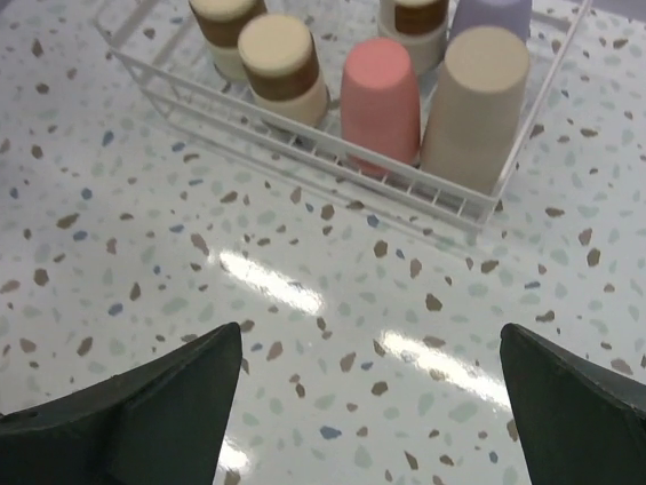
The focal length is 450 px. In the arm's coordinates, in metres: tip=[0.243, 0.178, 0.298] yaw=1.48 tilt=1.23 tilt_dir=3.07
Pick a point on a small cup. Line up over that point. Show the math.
Small cup: at (379, 97)
Going straight down, the gripper lands at: (391, 408)
Error right in the image ~ -0.003 m
Error up in the image ~ 0.225 m
Image right, in the arm's axes = (cos(yaw), sin(yaw)) = (cos(1.48), sin(1.48)) = (0.091, 0.996)
Image up, in the arm's axes = (-sin(yaw), cos(yaw)) = (-0.996, 0.091)
Move = error right * image right + error up * image up = -0.003 * (0.091, 0.996) + 0.225 * (-0.996, 0.091) = (-0.224, 0.017) m
Target = tip + move = (0.243, 0.178) + (-0.224, 0.017) = (0.019, 0.195) m
Length of the move = sqrt((-0.224)**2 + 0.017**2) = 0.225 m
Already lined up (within 0.02 m)? 0.225 >= 0.02, so no
